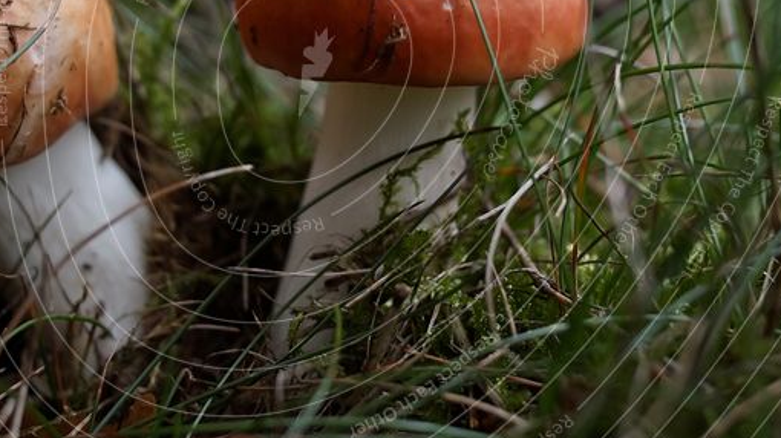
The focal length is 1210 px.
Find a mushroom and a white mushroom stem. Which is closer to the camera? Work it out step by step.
Mushroom: pixel (397, 37), depth ≈ 18.6 cm
White mushroom stem: pixel (366, 187), depth ≈ 22.0 cm
Comparison: 18.6 < 22.0
Answer: mushroom
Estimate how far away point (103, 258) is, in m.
0.23
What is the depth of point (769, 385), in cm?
16.7
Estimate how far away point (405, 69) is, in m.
0.19
